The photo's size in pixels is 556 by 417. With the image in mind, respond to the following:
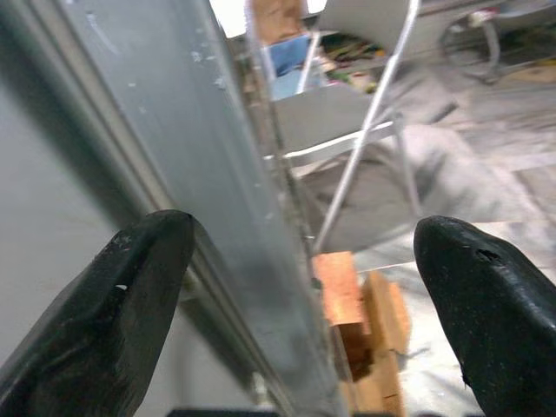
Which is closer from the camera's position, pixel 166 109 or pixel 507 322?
pixel 507 322

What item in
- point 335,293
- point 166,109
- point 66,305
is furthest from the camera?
point 335,293

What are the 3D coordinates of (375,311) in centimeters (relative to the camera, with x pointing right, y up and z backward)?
(24.1, -26.4, -90.7)

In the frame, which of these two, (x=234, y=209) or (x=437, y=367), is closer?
(x=234, y=209)

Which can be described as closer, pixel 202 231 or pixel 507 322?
pixel 507 322

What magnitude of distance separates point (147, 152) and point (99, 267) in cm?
3.9

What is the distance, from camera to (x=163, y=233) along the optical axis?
0.270 ft

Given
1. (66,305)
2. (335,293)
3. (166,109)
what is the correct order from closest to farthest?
(66,305) < (166,109) < (335,293)

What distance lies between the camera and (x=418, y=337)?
90.6 cm

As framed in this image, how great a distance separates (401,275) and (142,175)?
984 millimetres

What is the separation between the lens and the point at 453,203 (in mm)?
1074

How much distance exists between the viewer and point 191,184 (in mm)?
102

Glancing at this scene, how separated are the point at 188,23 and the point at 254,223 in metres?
0.060

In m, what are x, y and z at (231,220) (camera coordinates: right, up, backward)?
(-0.016, -0.004, -0.113)

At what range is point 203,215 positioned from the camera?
0.360 feet

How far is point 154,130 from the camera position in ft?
0.307

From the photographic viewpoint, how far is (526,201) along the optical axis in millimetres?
1036

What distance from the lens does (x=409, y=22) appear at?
82.3cm

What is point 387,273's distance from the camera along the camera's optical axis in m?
0.996

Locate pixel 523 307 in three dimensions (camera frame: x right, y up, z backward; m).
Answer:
(0.042, -0.017, -0.061)

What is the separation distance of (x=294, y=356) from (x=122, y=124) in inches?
5.47

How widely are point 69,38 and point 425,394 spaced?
3.175 ft

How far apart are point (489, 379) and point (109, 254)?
8.0 centimetres
